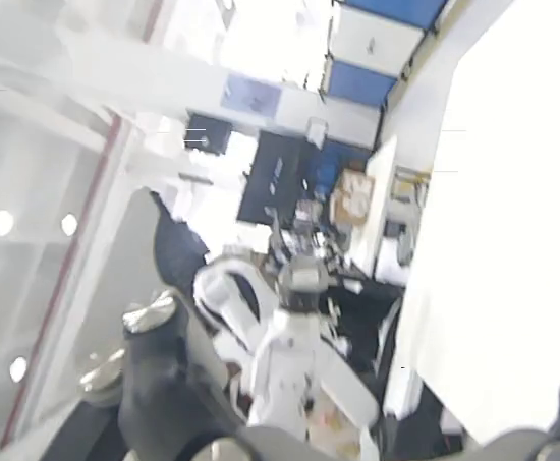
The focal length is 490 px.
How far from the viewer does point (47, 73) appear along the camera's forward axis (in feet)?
19.636

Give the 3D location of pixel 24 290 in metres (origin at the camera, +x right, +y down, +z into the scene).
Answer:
(-3.570, 0.790, 8.314)

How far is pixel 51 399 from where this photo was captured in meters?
9.448

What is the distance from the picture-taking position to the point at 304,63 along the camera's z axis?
7159 millimetres

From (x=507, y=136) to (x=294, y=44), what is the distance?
7273 millimetres

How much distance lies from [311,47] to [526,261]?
7.183m

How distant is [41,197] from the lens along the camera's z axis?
27.120ft

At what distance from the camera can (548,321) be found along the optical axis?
0.375 metres

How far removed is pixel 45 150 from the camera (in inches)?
318.69

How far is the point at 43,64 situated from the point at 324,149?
3.336 metres

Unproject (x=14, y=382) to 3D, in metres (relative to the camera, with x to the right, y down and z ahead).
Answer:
(-3.881, 2.260, 8.957)

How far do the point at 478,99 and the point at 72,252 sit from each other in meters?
8.669

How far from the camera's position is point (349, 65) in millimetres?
5307

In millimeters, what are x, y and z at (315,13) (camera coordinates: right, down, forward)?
(624, -3497, 7114)

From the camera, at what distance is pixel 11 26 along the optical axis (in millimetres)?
5713

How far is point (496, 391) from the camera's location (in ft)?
1.472

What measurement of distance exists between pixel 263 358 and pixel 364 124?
5.676m
